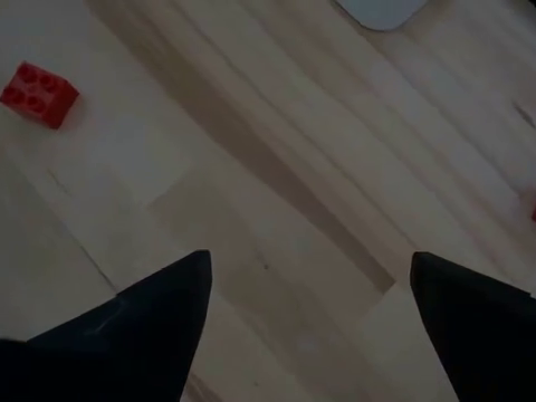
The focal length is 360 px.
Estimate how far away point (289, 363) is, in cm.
23.3
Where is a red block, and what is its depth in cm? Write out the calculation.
Location: (39, 94)
Endpoints: (28, 117), (50, 73)
Apparent span = sqrt((50 - 28)^2 + (117 - 73)^2) = 49 px
True span ≈ 3.3 cm
Depth = focal length * true span / apparent span = 360 * 3.3 / 49 = 24.2 cm
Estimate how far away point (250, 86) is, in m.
0.27
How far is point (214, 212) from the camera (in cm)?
24.8
